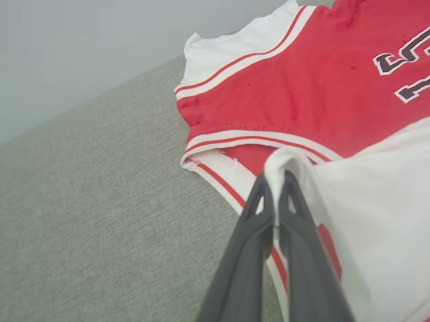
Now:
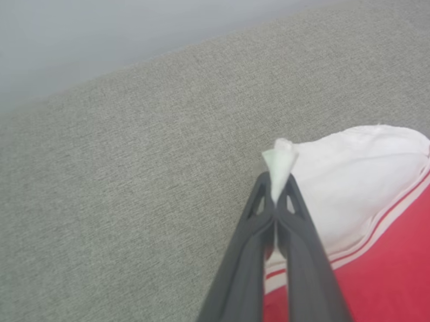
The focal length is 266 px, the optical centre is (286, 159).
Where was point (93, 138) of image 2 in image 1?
[155, 83]
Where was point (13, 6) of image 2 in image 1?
[109, 34]
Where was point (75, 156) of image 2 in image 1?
[141, 94]
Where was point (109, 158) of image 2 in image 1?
[165, 89]
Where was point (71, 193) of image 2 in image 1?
[135, 112]
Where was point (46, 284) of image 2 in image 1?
[109, 165]
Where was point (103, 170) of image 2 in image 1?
[160, 96]
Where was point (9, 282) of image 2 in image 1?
[84, 169]
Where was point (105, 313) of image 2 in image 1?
[149, 176]
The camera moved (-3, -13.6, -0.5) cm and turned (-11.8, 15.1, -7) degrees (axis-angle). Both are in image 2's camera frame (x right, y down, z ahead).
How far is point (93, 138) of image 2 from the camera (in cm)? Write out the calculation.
In image 1: (155, 83)
Lens distortion: small
Corrected for the turn = (155, 83) rotated by (11.8, -15.1, 7) degrees = (49, -31)
Shift in y = -31 - 138 = -169 px
Pixels from centre = -31 - 159 = -190 px
Depth = (focal length * move down - pixels from centre * move ahead) / shift = (266 * (-13.6) - (-190) * (-0.5)) / (-169) = (-3617.6 - 95) / (-169) = -3712.6 / (-169) = 22.0 cm
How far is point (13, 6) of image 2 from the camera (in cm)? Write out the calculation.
In image 1: (109, 34)
Lens distortion: too large to triangulate
Estimated depth ≈ 28.6 cm
